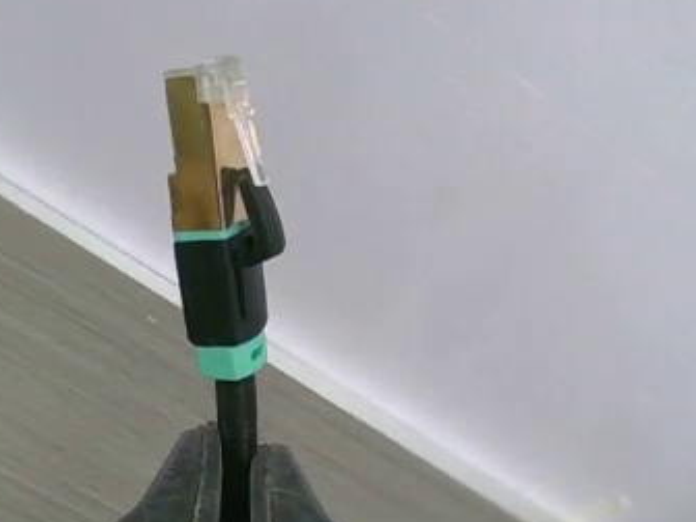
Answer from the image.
What's the camera's distance to the spot at [392, 506]?
[1] 10.9 in
[2] 22.0 in
2
The spot at [309, 245] is how far from the spot at [690, 245]?
[1] 3.8 in
[2] 8.1 in
[3] 17.1 in
2
Checking: how far is the spot at [469, 367] from my camera right now?
[1] 48.9 in
[2] 22.3 in
2
Is the spot at [645, 274] out past 10 in from the camera?
[1] Yes
[2] No
1
